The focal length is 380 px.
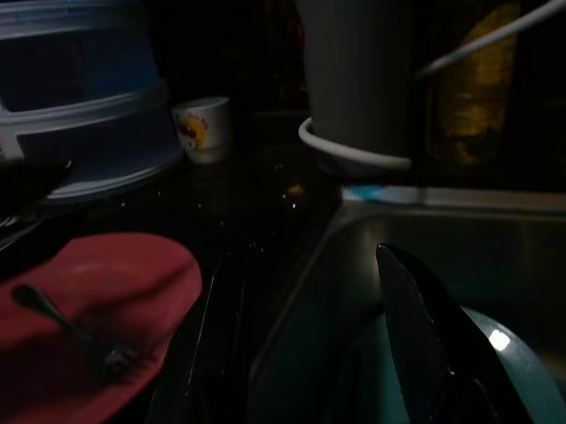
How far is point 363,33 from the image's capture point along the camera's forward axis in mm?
352

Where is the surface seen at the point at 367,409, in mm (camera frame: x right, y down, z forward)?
(87, 203, 392)

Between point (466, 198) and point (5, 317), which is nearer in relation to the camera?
point (5, 317)

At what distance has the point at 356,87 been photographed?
377mm

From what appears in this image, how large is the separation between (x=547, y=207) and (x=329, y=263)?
0.221 m

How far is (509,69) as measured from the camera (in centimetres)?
37.4

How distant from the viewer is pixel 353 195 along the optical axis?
0.428 meters

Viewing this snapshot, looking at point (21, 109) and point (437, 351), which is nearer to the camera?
point (437, 351)

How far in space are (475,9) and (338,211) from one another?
0.812 ft

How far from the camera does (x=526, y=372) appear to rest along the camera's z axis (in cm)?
36.9

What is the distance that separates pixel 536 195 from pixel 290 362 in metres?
0.291

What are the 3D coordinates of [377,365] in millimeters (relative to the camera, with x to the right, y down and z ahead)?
(106, 171, 427)

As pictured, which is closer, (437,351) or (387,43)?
(437,351)

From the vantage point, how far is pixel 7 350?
0.759 ft

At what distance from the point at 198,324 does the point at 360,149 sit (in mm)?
358

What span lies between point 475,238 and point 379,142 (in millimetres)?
141

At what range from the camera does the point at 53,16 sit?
39.2cm

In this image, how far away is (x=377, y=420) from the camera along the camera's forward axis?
38.6cm

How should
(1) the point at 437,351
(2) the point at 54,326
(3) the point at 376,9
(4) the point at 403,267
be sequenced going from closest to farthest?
(1) the point at 437,351, (4) the point at 403,267, (2) the point at 54,326, (3) the point at 376,9

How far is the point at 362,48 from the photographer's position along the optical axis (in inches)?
14.11

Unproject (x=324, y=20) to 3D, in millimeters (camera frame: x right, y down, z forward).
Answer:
(40, -186, 358)

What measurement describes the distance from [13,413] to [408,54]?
1.353 ft

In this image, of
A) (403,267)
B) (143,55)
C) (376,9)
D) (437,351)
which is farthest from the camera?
(143,55)
